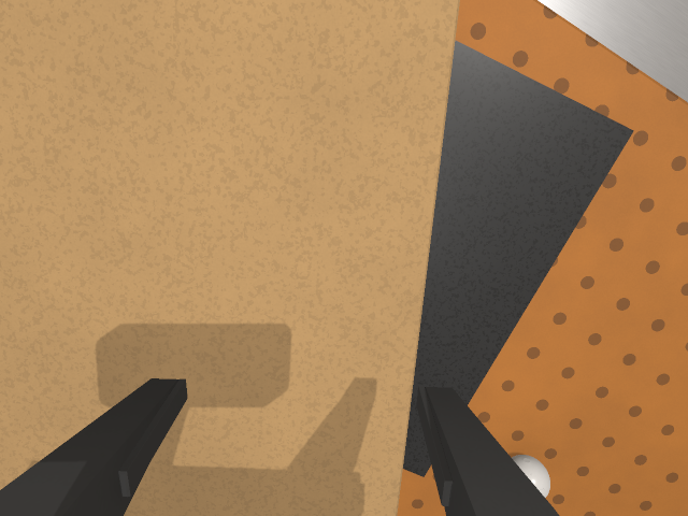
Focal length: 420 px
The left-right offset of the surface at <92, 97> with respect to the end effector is 3 in to the left.
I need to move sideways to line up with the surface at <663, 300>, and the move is 7 in to the right.
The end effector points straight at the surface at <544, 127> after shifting 4 in to the right and 3 in up.
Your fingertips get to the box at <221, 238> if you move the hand 1 in to the left, 1 in up and 2 in forward.
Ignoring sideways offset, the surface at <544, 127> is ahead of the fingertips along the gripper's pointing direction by 5 in.
